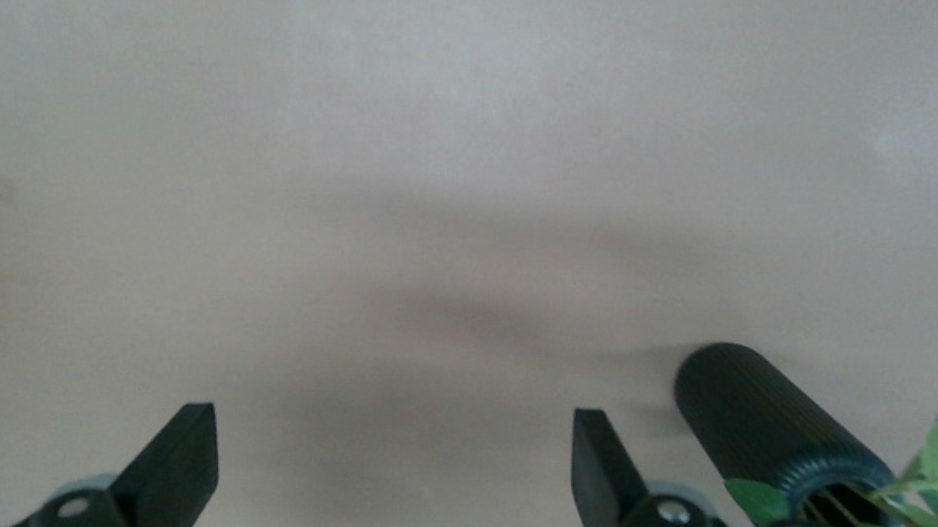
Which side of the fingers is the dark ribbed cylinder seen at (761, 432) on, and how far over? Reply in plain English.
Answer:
To line the gripper up with the dark ribbed cylinder seen at (761, 432), it needs to move 0.247m to the right.
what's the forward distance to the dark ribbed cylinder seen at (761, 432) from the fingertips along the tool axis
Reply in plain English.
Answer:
The gripper's remaining advance to be level with the dark ribbed cylinder seen at (761, 432) is 0.256m.
